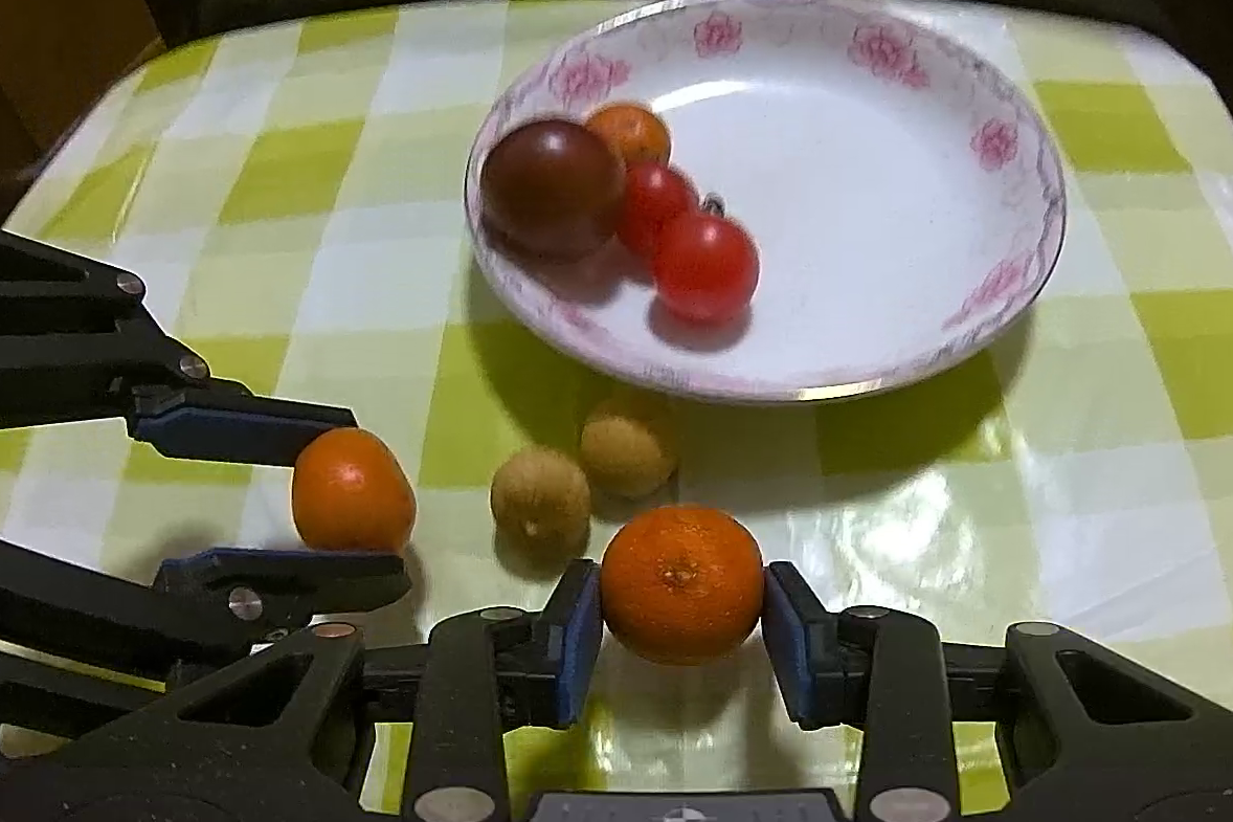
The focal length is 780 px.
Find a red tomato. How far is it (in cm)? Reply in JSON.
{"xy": [703, 256], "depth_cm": 20.4}
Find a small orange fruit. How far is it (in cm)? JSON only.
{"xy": [680, 572], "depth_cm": 13.9}
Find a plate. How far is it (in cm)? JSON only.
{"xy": [890, 175], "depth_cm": 24.8}
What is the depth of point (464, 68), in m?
0.303
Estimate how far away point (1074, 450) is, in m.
0.199
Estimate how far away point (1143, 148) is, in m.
0.260
